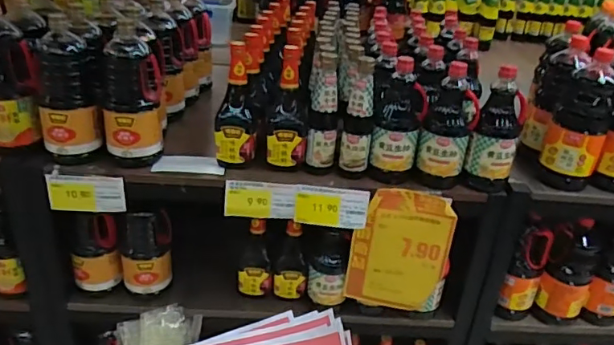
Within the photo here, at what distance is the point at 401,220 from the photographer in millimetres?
1116

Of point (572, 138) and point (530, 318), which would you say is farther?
point (530, 318)

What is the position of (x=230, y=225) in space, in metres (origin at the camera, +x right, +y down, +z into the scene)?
(-0.183, 0.128, 1.247)

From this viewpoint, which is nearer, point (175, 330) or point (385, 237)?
point (175, 330)

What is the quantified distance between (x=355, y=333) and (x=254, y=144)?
1.899 ft

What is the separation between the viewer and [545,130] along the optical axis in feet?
3.887

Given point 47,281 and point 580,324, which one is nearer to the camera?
point 47,281

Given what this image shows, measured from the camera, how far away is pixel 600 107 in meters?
1.062

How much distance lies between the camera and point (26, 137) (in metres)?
1.076

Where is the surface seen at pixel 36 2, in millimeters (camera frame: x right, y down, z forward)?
(-631, -398, 1222)

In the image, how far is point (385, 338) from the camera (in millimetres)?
1345

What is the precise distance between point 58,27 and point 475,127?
856mm

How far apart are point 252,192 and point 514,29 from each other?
2.096m

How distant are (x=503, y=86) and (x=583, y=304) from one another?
2.048 ft

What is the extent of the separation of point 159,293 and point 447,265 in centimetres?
68.3

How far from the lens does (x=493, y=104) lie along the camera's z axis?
42.09 inches

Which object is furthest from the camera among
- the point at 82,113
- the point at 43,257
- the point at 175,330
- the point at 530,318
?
the point at 530,318

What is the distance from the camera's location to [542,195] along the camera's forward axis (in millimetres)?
1152

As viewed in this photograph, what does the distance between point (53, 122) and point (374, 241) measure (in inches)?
27.70

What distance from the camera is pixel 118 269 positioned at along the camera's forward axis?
1.232 metres

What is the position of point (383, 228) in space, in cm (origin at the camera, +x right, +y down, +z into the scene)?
(16.7, 12.1, 112.9)

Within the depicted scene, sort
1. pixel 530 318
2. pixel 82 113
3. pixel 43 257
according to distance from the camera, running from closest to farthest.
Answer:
pixel 82 113
pixel 43 257
pixel 530 318

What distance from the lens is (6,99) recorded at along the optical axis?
3.349 ft
